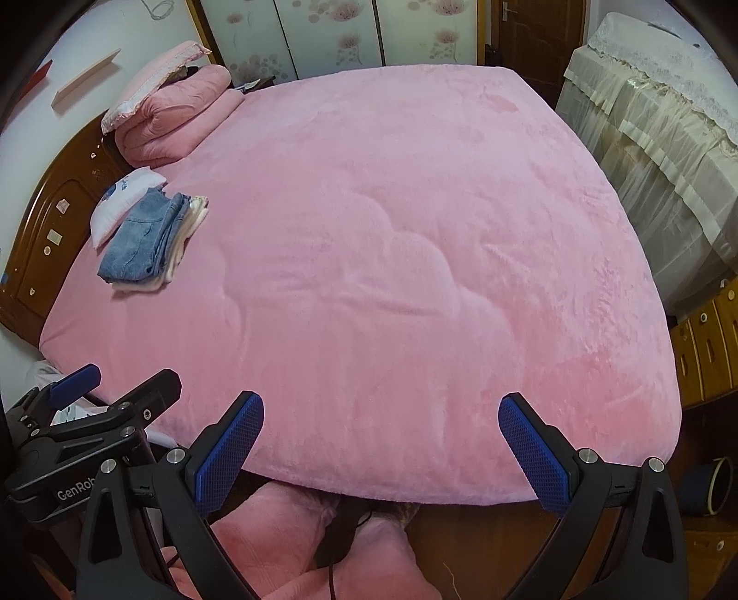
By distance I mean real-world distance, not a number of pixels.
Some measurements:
(1) Can you measure the point at (186, 122) to the point at (461, 302)?
Solution: Close to 60.1 inches.
(2) Give me the depth of the point at (513, 169).
Solution: It's 25.4 inches away.
(3) What distance separates the point at (186, 122) from the camera?
Solution: Approximately 37.3 inches.
(4) what is distance between the pink bed @ (392, 254) and the point at (509, 127)
Solution: roughly 28.6 inches
(5) Determine whether the point at (454, 267) or the point at (509, 127) is closer to the camera.
Solution: The point at (454, 267).
(6) Which is nearer to us in this shot, the point at (203, 294) or the point at (534, 102)?
Solution: The point at (203, 294), by the look of it.
(7) What is the depth value of the pink bed @ (392, 254)?
Solution: The depth is 21.4 inches.
